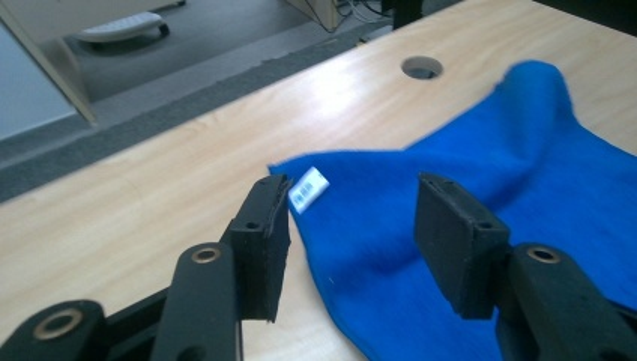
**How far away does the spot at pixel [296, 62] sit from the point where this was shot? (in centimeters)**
143.7 centimeters

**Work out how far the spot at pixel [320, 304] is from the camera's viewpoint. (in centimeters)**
22.6 centimeters

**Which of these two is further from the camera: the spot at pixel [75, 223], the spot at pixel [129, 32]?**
the spot at pixel [129, 32]

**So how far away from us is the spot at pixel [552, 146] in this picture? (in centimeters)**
29.8 centimeters

